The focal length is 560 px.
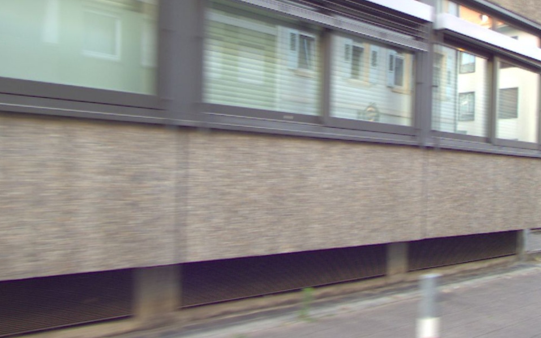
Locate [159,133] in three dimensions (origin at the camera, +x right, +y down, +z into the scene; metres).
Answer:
(-0.88, -0.27, 4.44)

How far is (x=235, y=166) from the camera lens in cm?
491

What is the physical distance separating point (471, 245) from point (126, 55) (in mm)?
5864

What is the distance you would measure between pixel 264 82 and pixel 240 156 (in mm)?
878

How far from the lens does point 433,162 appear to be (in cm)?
693

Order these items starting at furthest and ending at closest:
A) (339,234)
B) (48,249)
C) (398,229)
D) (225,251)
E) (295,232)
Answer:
(398,229) > (339,234) > (295,232) > (225,251) > (48,249)

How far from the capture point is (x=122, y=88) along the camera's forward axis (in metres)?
4.22

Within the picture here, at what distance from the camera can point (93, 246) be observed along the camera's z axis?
161 inches

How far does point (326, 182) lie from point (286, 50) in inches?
53.2

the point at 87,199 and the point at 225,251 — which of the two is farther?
the point at 225,251

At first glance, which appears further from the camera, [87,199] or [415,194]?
[415,194]

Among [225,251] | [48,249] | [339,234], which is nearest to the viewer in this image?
[48,249]

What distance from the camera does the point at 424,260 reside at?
7444 millimetres

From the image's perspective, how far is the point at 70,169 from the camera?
13.1ft

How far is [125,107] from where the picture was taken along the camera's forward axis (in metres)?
4.22

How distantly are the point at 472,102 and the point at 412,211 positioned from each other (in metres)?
37.3

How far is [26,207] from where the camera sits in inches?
148

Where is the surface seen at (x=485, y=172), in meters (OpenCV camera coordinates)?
(2.95, 0.05, 7.74)

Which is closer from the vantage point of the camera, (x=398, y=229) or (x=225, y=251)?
(x=225, y=251)

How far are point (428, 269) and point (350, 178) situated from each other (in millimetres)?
2310

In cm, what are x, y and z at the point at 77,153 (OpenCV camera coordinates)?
(-138, -11, 401)

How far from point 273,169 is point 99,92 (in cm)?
178

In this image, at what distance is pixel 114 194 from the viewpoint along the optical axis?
165 inches
